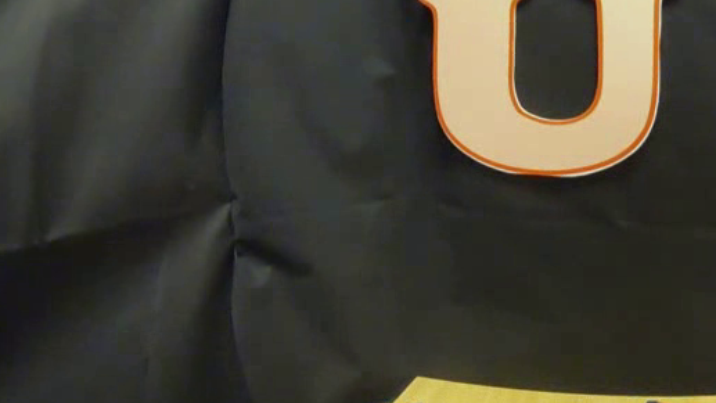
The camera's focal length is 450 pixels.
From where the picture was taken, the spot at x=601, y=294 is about 484 millimeters away.
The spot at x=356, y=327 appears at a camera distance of 608 millimeters.
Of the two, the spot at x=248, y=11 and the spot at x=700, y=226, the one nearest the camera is the spot at x=700, y=226.
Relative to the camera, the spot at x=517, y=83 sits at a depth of 489 millimeters.
